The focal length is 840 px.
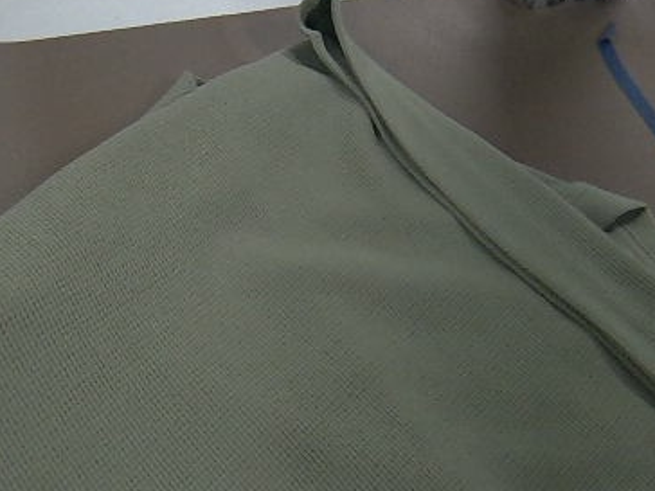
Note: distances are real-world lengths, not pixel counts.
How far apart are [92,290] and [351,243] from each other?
11.2 cm

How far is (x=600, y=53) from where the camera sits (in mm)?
472

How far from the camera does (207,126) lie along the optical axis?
386 millimetres

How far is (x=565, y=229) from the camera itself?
0.393 meters

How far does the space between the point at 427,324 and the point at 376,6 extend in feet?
0.645

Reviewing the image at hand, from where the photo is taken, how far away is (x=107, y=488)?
280 mm

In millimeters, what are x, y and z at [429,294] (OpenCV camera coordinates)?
(42, 21, 357)

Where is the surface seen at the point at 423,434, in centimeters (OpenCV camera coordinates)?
(3.6, 7.1, 31.8)

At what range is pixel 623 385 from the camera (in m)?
0.347

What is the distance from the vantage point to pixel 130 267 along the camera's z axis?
1.097 feet

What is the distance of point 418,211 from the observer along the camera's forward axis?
1.256 ft

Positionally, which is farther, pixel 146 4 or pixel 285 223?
pixel 146 4

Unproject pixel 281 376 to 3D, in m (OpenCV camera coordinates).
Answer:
(-0.018, 0.051, 0.320)

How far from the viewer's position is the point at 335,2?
431 mm

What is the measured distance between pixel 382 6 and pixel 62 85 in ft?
0.584

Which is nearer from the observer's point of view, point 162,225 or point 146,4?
point 162,225

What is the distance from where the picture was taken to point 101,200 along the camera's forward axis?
35.0cm

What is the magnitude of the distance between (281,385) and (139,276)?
0.073 meters

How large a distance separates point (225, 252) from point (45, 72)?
0.129 m

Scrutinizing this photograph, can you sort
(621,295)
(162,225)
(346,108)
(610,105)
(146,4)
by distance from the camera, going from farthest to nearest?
(146,4) > (610,105) > (346,108) > (621,295) > (162,225)

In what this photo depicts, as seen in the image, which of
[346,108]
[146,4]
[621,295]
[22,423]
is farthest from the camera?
[146,4]

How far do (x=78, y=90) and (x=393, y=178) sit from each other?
5.96 inches

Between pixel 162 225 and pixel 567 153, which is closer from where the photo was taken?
pixel 162 225
